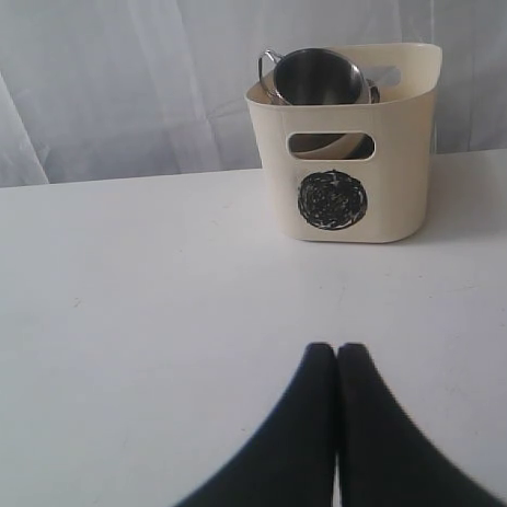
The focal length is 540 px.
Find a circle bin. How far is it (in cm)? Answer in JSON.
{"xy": [368, 199], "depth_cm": 49.3}
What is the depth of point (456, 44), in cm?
71.3
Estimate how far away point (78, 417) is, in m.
0.363
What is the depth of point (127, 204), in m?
0.666
